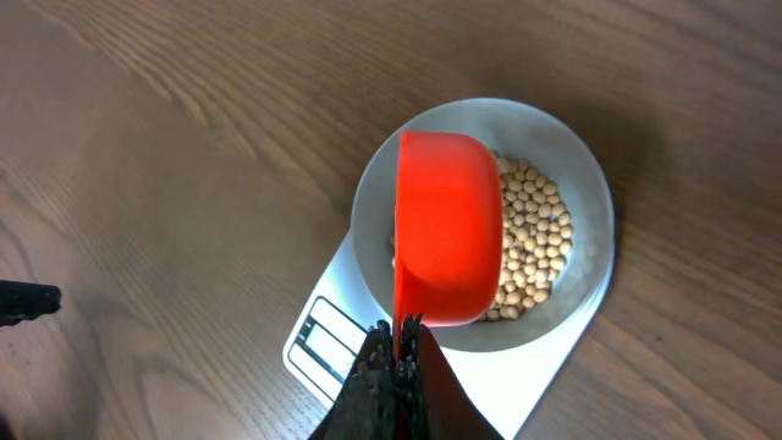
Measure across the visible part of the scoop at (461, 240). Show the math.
True size ~ 2.8 cm
Edge pixels: (394, 239), (500, 242)
Apparent size = sqrt((500 - 394)**2 + (242 - 239)**2) = 106 px
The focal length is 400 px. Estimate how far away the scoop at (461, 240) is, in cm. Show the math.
Distance = focal length * true size / apparent size = 400 * 2.8 / 106 = 10.6 cm
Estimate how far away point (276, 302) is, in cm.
31.2
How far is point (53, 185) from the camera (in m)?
0.445
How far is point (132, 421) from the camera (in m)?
0.345
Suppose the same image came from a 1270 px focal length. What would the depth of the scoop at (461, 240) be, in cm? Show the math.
Distance = focal length * true size / apparent size = 1270 * 2.8 / 106 = 33.5 cm
